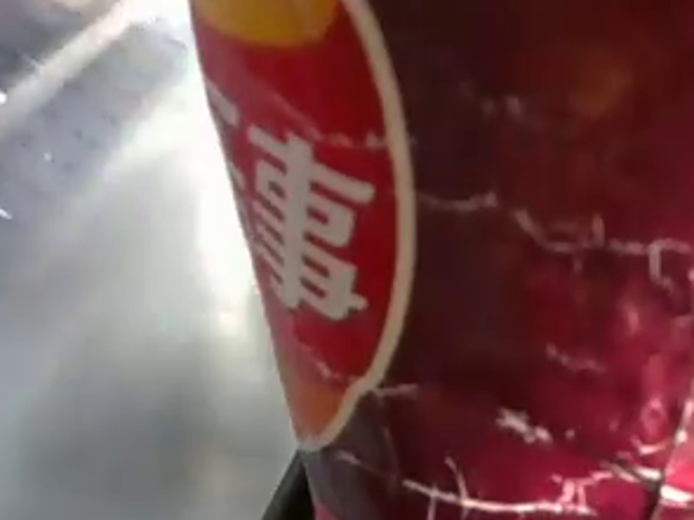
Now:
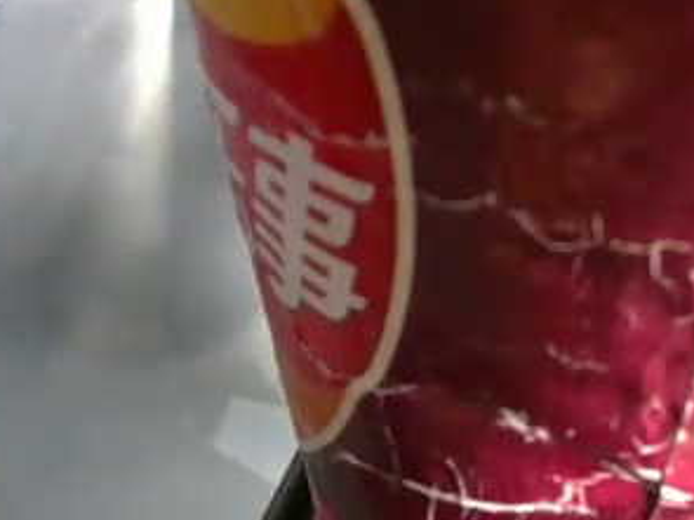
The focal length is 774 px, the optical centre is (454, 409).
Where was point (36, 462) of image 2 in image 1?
out of view
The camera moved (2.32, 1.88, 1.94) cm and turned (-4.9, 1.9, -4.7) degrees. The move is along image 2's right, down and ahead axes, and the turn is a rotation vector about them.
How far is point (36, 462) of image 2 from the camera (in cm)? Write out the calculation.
In image 1: out of view, so can't triangulate
Depth ≈ 22.4 cm
